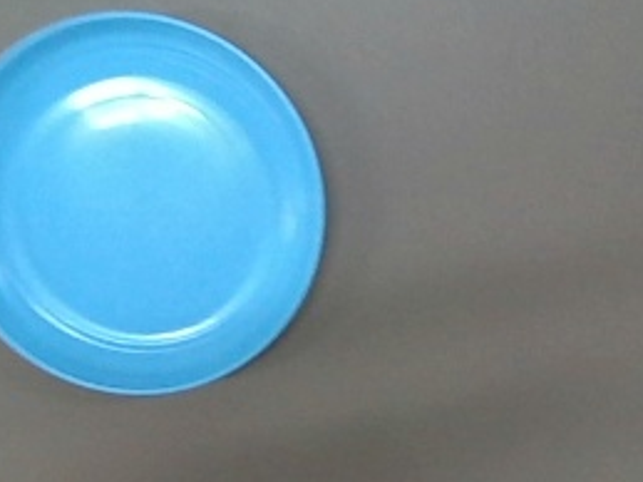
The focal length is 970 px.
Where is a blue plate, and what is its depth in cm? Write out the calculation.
Position in the image: (132, 202)
Endpoints: (131, 13), (131, 393)
Span in pixels = 393 - 13 = 380 px
Physical span ≈ 19.7 cm
Distance = focal length * physical span / span in pixels = 970 * 19.7 / 380 = 50.3 cm
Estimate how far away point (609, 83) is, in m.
0.51
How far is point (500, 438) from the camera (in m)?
0.56
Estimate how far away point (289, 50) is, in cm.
50.5
